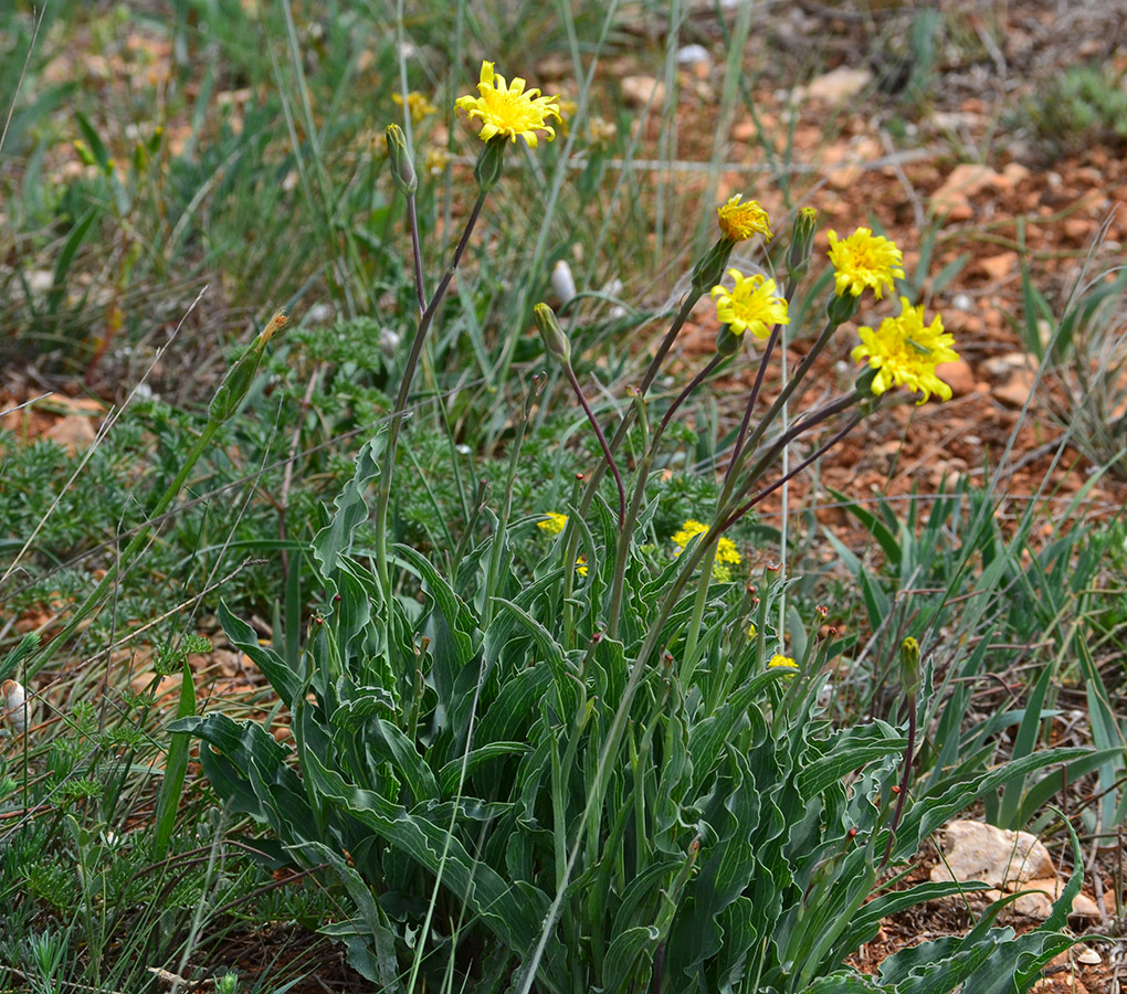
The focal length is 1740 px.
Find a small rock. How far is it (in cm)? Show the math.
Pixel: (991, 855)
Edges: (945, 849), (1052, 862)
Span in the image = sqrt((1052 - 945)^2 + (862 - 849)^2) = 108 px
Real span ≈ 5.3 cm
Distance from the camera = focal length * real span / span in the image = 1740 * 5.3 / 108 = 85.4 cm
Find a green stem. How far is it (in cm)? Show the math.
Pixel: (406, 393)
Edges: (386, 596), (481, 190)
Span in the image = sqrt((481 - 386)^2 + (596 - 190)^2) = 417 px
Real span ≈ 17.2 cm
Distance from the camera = focal length * real span / span in the image = 1740 * 17.2 / 417 = 71.8 cm
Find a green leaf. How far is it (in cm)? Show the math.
Pixel: (175, 770)
Edges: (157, 860), (186, 659)
Span in the image = sqrt((186 - 157)^2 + (860 - 659)^2) = 203 px
Real span ≈ 8.7 cm
Distance from the camera = focal length * real span / span in the image = 1740 * 8.7 / 203 = 74.6 cm
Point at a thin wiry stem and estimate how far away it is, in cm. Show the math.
Pixel: (601, 443)
Edges: (569, 363), (624, 524)
Span in the image = sqrt((624 - 569)^2 + (524 - 363)^2) = 170 px
Real span ≈ 6.4 cm
Distance from the camera = focal length * real span / span in the image = 1740 * 6.4 / 170 = 65.5 cm
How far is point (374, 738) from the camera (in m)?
0.716
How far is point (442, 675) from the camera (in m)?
0.763
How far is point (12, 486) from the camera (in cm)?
97.0
